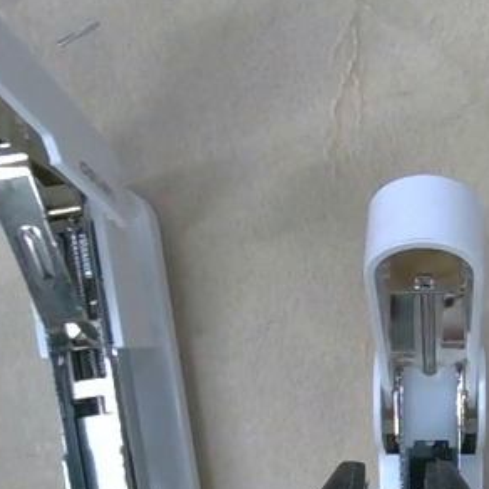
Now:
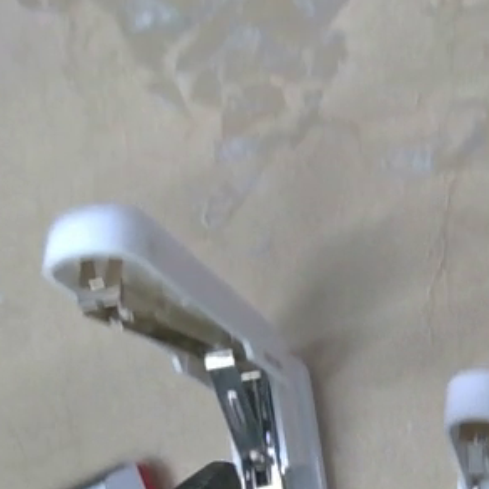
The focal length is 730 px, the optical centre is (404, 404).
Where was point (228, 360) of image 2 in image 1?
[21, 172]
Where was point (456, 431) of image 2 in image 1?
[385, 271]
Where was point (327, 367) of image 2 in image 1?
[185, 214]
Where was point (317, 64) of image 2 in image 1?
out of view
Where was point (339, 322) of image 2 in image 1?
[201, 146]
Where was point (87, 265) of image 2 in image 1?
out of view
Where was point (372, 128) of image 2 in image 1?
out of view
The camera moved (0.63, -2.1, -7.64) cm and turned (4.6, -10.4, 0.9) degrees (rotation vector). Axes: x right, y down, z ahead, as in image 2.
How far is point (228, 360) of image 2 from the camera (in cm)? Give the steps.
Same point in image 1: (21, 172)
Lens distortion: small
Corrected for the turn = (21, 172) rotated by (-4.6, 10.4, -0.9) degrees = (180, 254)
Disparity in y = 254 − 360 = -106 px
Pixels from centre = 254 − 404 = -150 px
Depth = (focal length × move down − pixels from centre × move ahead) ÷ disparity = (730 × (-2.1) − (-150) × (-7.64)) ÷ (-106) = (-1533 − 1146) ÷ (-106) = -2679 ÷ (-106) = 25.3 cm
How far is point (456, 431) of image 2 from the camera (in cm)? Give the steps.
Same point in image 1: (385, 271)
Lens distortion: small
Corrected for the turn = (385, 271) rotated by (-4.6, 10.4, -0.9) degrees = (516, 329)
Disparity in y = 329 − 431 = -102 px
Pixels from centre = 329 − 404 = -75 px
Depth = (focal length × move down − pixels from centre × move ahead) ÷ disparity = (730 × (-2.1) − (-75) × (-7.64)) ÷ (-102) = (-1533 − 573) ÷ (-102) = -2106 ÷ (-102) = 20.6 cm
